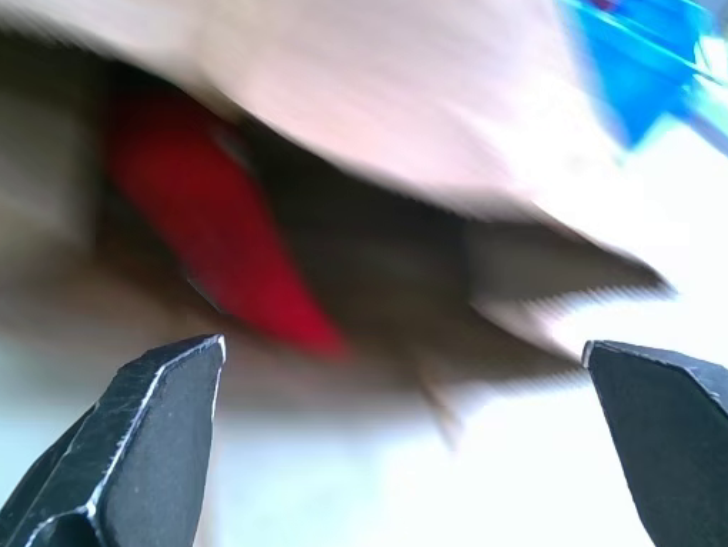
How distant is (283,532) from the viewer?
5.16 inches

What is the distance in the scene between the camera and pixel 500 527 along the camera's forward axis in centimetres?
15.1

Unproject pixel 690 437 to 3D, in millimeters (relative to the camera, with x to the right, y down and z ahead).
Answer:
(44, 22, 75)

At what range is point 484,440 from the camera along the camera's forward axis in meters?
0.17

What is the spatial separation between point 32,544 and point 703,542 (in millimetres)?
80

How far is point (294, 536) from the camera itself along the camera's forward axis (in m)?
0.13

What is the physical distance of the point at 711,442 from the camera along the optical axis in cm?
7.1

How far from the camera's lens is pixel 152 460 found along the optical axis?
6.8cm

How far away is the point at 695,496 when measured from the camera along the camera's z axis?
74 mm

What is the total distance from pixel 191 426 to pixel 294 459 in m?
0.07

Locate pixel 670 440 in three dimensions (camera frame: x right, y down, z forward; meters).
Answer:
(0.044, 0.024, 0.080)

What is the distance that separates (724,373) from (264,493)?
0.10m

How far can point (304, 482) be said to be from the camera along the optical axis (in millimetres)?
142

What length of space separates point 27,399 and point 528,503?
13.4cm

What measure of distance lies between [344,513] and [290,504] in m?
0.01

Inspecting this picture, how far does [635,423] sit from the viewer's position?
3.51 inches

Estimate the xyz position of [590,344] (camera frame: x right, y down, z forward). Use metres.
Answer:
(0.042, 0.013, 0.105)

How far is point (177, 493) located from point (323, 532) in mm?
69
